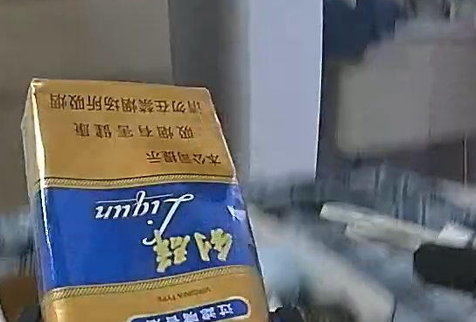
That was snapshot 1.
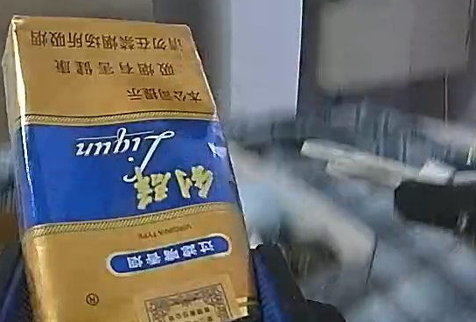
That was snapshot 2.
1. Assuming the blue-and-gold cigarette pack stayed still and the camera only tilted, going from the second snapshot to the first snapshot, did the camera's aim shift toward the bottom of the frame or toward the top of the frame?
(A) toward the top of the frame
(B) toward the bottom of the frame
(A) toward the top of the frame
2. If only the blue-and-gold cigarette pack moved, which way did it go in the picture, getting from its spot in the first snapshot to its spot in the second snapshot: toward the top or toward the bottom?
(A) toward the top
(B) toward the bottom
(A) toward the top
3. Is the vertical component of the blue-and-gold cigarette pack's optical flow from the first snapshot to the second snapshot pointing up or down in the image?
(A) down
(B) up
(B) up
